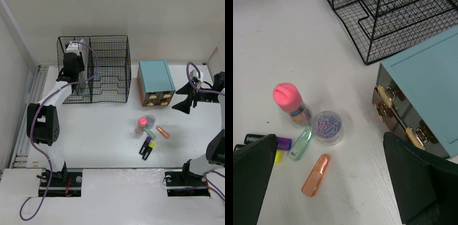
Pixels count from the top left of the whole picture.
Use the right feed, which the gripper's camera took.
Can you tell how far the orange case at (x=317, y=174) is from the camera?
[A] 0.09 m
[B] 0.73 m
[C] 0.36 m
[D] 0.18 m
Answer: C
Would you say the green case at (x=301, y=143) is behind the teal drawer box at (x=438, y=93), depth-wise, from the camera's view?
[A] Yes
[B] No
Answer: A
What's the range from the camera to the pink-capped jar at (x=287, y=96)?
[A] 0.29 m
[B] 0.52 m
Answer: A
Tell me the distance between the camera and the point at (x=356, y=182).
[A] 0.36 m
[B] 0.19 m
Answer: A
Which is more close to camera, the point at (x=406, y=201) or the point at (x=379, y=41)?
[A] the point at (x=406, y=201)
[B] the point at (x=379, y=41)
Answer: A
